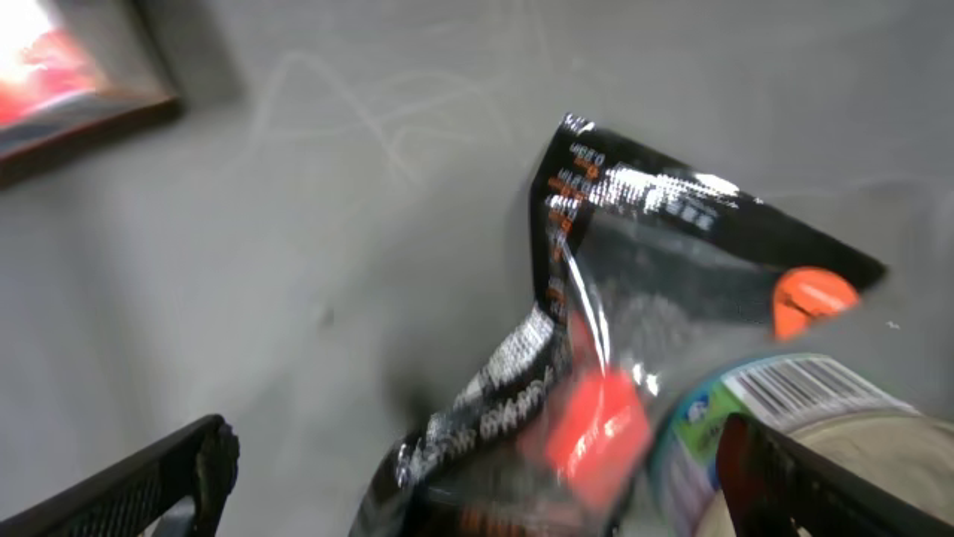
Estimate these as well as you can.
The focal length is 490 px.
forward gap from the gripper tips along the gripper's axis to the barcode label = 0.022 metres.
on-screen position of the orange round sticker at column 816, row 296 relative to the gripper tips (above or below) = Above.
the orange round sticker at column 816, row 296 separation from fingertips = 0.099 metres.
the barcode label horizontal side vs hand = Right.
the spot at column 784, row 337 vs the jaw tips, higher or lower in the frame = Higher.
